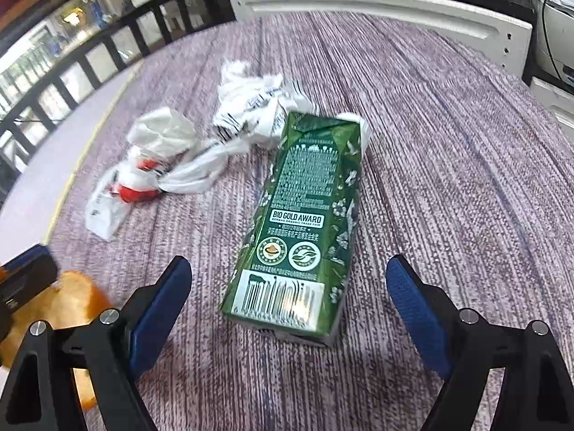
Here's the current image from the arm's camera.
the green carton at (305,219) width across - 4.3 cm
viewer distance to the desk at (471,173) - 16.6 cm
